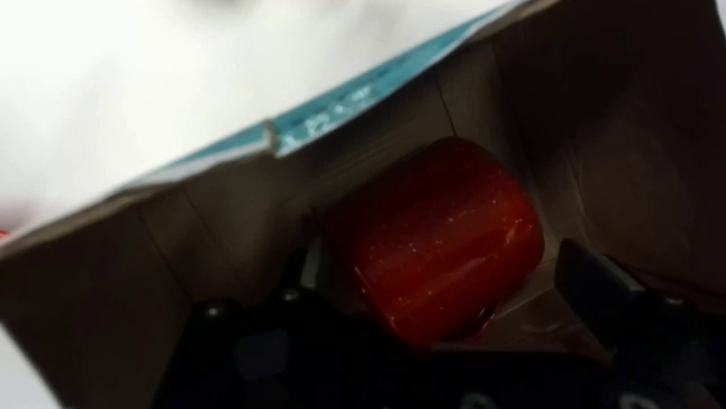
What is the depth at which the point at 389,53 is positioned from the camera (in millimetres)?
253

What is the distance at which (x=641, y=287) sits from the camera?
0.123m

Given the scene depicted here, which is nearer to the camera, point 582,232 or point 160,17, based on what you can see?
point 582,232

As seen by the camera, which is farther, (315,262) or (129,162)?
(129,162)

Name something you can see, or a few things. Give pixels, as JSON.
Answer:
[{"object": "orange cup", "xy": [436, 238]}]

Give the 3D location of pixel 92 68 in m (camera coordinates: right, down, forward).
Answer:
(-0.151, -0.076, 0.232)

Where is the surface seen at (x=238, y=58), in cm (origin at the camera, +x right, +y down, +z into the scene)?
(-7.2, -8.6, 24.2)

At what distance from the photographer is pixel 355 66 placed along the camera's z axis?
9.89 inches

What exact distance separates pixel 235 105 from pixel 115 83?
0.066 meters

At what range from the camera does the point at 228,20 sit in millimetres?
237

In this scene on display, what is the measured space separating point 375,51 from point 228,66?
0.087 m

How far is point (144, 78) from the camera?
0.236 metres

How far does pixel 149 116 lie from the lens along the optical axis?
240 mm

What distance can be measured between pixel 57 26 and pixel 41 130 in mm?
58

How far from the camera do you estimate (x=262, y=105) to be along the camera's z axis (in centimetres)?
24.8

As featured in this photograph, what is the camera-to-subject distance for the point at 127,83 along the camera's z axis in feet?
0.773

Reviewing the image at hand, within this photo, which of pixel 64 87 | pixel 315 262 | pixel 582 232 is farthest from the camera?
pixel 64 87

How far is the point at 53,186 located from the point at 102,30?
92mm
